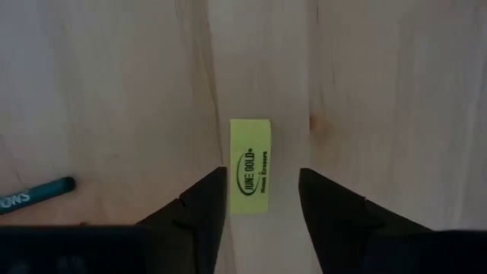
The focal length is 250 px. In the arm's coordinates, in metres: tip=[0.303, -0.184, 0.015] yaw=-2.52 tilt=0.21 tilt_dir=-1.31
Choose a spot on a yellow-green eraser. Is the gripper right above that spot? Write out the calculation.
Yellow-green eraser: pixel (249, 176)
Going straight down, the gripper lands at: (262, 170)
Gap right in the picture ≈ -0.006 m
Gap up in the picture ≈ -0.003 m
Picture right, in the arm's axes = (cos(yaw), sin(yaw)) = (cos(-2.52), sin(-2.52)) = (-0.813, -0.582)
Picture up, in the arm's axes = (-sin(yaw), cos(yaw)) = (0.582, -0.813)
Move = gap right × picture right + gap up × picture up = -0.006 × (-0.813, -0.582) + (-0.003) × (0.582, -0.813) = (0.003, 0.006) m
Target = tip + move = (0.303, -0.184) + (0.003, 0.006) = (0.306, -0.178) m
Distance to move = √(0.003² + 0.006²) = 0.007 m
Lined up (within 0.02 m)? 0.007 < 0.02, so yes
